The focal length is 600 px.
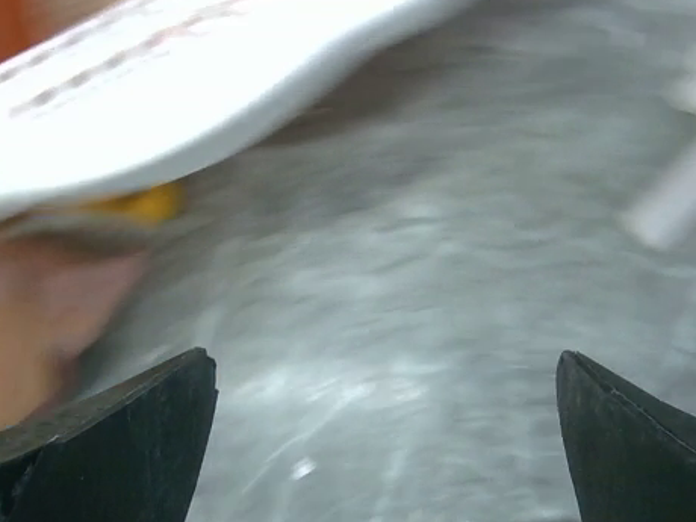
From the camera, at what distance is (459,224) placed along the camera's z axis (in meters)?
0.280

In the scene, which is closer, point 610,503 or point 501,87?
point 610,503

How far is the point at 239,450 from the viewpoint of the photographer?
1.068 feet

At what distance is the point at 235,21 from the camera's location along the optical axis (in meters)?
0.190

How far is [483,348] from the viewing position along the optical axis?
0.915 ft

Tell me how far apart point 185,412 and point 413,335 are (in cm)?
17.3

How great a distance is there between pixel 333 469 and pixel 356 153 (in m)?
0.163

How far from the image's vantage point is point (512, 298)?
27.3 cm

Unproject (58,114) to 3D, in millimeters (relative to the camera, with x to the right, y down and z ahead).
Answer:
(-99, -50, 215)

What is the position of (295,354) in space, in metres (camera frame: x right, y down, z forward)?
(-0.027, 0.049, 0.311)

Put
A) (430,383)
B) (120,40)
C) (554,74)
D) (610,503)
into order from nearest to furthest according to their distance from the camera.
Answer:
(610,503) < (120,40) < (554,74) < (430,383)

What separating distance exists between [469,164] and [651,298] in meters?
0.103

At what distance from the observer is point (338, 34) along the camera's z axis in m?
0.180

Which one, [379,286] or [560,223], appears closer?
[560,223]

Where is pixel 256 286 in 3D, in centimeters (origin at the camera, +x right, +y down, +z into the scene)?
(-4.7, 1.4, 31.6)

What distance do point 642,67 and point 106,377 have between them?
32.2 centimetres

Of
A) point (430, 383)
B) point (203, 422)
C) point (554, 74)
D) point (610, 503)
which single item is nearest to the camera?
point (610, 503)

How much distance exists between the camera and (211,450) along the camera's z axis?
33.2cm

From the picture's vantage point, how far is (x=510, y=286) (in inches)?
10.76

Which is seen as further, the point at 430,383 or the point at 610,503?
the point at 430,383

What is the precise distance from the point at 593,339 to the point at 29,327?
268mm

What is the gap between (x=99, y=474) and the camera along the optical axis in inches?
3.77

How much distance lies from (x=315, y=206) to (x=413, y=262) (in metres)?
0.058
